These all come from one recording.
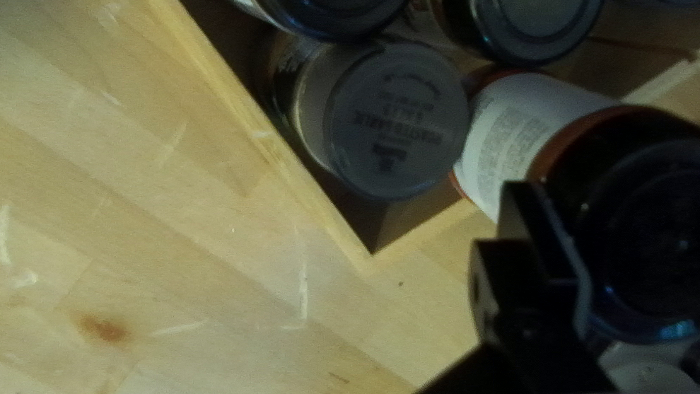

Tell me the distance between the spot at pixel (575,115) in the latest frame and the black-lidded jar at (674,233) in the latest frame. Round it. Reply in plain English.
Going straight from the spot at pixel (575,115) in the latest frame to the black-lidded jar at (674,233) in the latest frame covers 4 cm.
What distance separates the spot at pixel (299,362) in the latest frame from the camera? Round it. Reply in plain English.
Looking through the camera, the spot at pixel (299,362) in the latest frame is about 35 cm away.
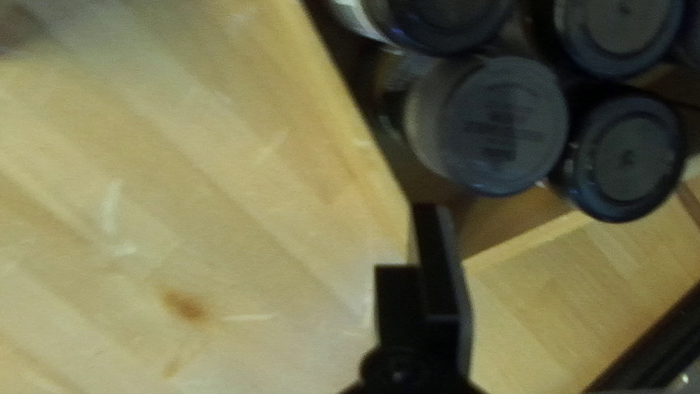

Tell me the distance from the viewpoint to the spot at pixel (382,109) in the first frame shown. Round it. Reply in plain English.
From the lens, the spot at pixel (382,109) in the first frame shown is about 19 cm away.
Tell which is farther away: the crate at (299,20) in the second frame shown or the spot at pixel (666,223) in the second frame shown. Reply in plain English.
Between the spot at pixel (666,223) in the second frame shown and the crate at (299,20) in the second frame shown, the one that lies farther from the camera is the spot at pixel (666,223) in the second frame shown.
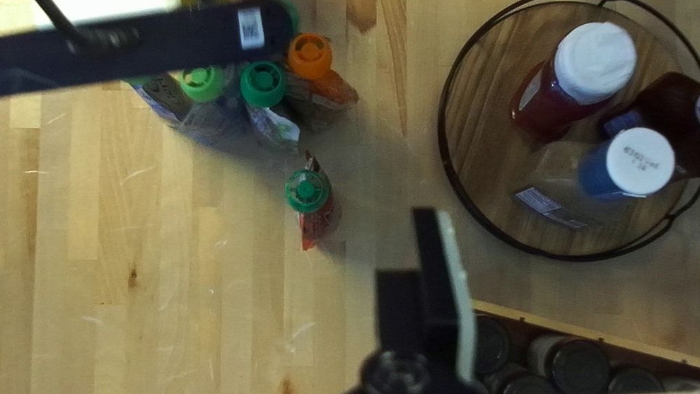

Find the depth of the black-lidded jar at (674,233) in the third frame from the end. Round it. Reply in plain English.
The range from the camera to the black-lidded jar at (674,233) in the third frame from the end is 14 cm.
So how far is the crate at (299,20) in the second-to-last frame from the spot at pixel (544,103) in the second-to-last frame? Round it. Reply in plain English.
The crate at (299,20) in the second-to-last frame and the spot at pixel (544,103) in the second-to-last frame are 9 cm apart.
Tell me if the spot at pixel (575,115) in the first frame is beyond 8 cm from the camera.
Yes.
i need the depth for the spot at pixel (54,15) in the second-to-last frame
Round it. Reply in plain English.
The spot at pixel (54,15) in the second-to-last frame has a depth from the camera of 30 cm.
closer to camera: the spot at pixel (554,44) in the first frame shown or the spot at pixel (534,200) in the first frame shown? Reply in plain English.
The nearer to the camera, of the spot at pixel (554,44) in the first frame shown and the spot at pixel (534,200) in the first frame shown, is the spot at pixel (534,200) in the first frame shown.
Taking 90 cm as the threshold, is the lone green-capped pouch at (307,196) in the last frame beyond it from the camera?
No.
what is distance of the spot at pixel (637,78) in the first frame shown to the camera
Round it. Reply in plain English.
The photo places the spot at pixel (637,78) in the first frame shown at a depth of 27 cm.
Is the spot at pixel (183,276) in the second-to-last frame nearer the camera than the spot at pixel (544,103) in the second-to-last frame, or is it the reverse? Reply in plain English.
Of the spot at pixel (183,276) in the second-to-last frame and the spot at pixel (544,103) in the second-to-last frame, the lower depth value goes to the spot at pixel (544,103) in the second-to-last frame.
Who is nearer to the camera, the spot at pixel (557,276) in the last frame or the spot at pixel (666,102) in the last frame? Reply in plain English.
Of the spot at pixel (557,276) in the last frame and the spot at pixel (666,102) in the last frame, the lower depth value goes to the spot at pixel (666,102) in the last frame.
